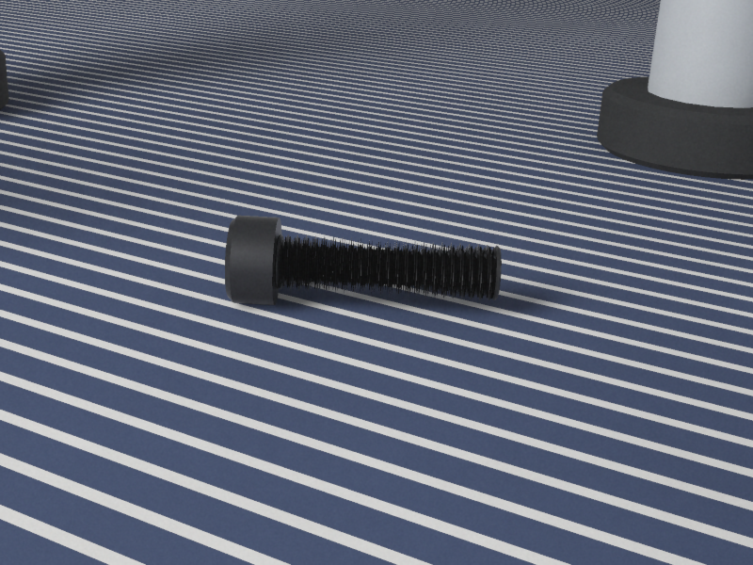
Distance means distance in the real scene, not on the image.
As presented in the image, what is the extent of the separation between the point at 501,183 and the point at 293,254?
0.200 meters

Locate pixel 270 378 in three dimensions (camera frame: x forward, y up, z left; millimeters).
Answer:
(307, -29, 32)

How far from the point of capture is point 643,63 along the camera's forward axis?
0.914 m

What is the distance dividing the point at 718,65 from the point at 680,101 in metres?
0.028

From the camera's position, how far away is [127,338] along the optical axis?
328mm

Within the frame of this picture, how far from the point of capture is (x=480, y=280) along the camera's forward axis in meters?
0.349

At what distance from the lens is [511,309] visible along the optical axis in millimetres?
367

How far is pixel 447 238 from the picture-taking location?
0.436 m

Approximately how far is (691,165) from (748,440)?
292mm

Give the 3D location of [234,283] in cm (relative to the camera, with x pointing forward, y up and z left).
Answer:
(34.3, 0.0, 4.8)

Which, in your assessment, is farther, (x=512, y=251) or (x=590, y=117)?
(x=590, y=117)

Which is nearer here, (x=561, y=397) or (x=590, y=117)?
(x=561, y=397)

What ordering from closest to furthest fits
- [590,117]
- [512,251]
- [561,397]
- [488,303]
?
1. [561,397]
2. [488,303]
3. [512,251]
4. [590,117]

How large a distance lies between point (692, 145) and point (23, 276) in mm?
355

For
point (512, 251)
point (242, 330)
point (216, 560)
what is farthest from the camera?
point (512, 251)

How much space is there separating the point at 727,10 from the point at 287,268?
0.324m

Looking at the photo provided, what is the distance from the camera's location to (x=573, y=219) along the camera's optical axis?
1.542ft

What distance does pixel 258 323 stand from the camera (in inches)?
13.55

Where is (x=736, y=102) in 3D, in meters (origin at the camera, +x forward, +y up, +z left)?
(0.559, 0.100, -0.199)

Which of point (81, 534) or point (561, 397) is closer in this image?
point (81, 534)

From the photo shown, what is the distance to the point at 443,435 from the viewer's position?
28.1cm

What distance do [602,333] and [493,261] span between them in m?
0.046

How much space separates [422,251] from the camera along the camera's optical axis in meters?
0.351
